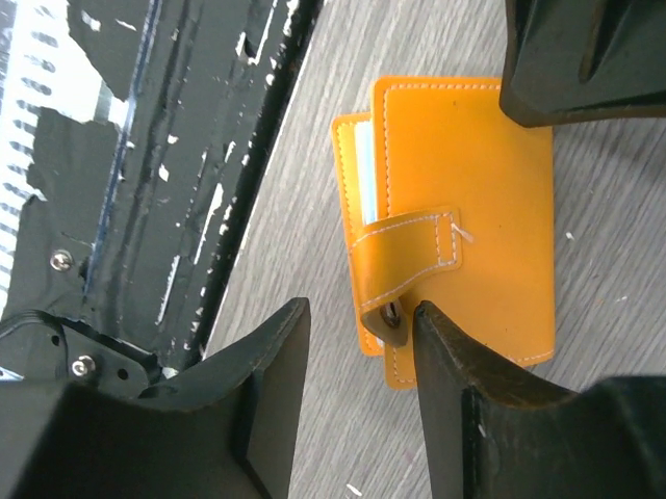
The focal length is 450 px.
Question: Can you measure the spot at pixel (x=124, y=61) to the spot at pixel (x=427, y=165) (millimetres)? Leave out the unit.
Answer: 149

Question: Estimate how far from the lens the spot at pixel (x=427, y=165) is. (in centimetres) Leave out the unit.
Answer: 14.5

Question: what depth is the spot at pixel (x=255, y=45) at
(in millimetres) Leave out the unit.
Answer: 192

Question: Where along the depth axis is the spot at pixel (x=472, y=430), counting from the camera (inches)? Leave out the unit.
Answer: 2.4

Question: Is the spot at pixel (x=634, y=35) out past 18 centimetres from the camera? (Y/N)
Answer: N

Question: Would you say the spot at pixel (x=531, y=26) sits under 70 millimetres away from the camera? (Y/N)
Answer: N

